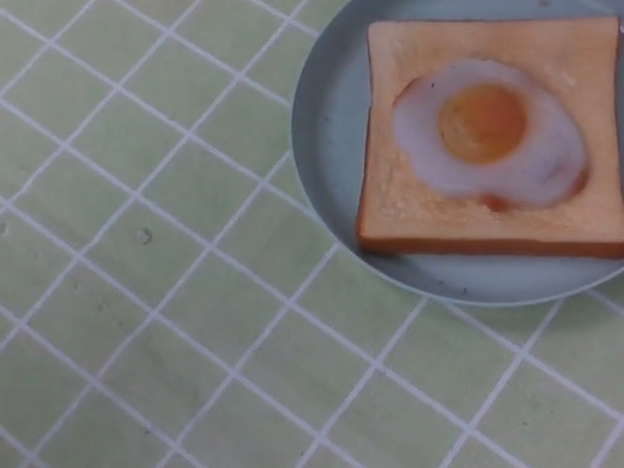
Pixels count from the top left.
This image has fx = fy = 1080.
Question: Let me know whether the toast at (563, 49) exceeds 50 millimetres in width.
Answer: Yes

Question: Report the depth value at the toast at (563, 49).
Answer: The depth is 50.3 centimetres.

